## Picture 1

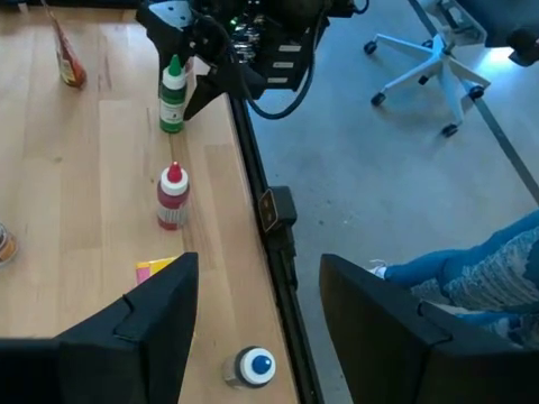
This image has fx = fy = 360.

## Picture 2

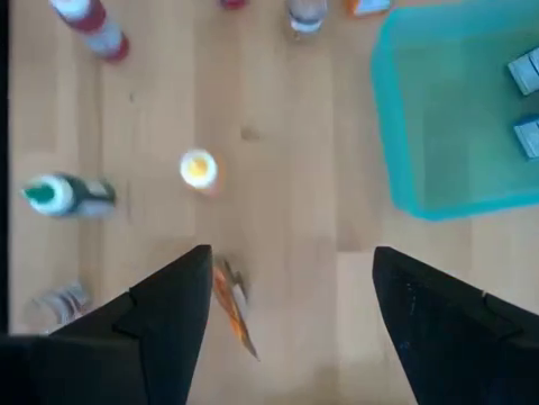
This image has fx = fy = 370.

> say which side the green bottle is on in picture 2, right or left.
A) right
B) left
B
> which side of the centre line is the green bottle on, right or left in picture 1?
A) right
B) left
B
